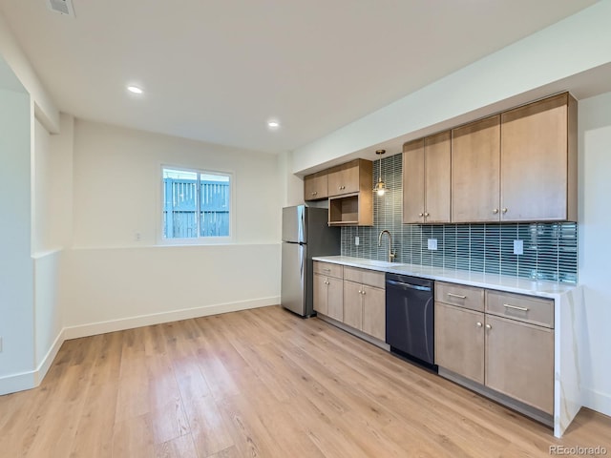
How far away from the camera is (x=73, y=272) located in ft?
10.8

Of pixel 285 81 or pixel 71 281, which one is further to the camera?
pixel 71 281

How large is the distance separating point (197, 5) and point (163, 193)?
2809mm

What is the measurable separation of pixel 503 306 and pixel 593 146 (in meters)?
1.34

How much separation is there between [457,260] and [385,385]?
4.74 ft

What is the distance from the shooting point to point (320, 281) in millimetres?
3965

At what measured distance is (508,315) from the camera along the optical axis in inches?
78.2

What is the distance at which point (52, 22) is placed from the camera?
1776 millimetres

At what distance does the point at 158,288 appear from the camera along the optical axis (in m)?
3.81

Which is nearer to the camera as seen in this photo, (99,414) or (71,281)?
(99,414)

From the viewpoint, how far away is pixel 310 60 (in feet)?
7.10

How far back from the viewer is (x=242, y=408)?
6.66ft

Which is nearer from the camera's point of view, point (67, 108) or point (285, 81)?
point (285, 81)

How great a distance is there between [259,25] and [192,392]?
2745 mm

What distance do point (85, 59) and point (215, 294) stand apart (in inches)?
124

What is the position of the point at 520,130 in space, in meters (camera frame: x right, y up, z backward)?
(1.63, 0.75, -2.10)

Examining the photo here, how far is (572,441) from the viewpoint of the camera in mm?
1722

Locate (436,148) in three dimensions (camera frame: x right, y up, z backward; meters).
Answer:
(1.27, 0.78, -2.68)

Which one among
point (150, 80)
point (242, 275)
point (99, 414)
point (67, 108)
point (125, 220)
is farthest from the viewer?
point (242, 275)

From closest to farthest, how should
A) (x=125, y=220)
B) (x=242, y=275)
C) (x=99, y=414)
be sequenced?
1. (x=99, y=414)
2. (x=125, y=220)
3. (x=242, y=275)

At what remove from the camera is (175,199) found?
405cm

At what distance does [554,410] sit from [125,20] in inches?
145

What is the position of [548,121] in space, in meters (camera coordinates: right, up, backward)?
(1.72, 0.76, -1.96)
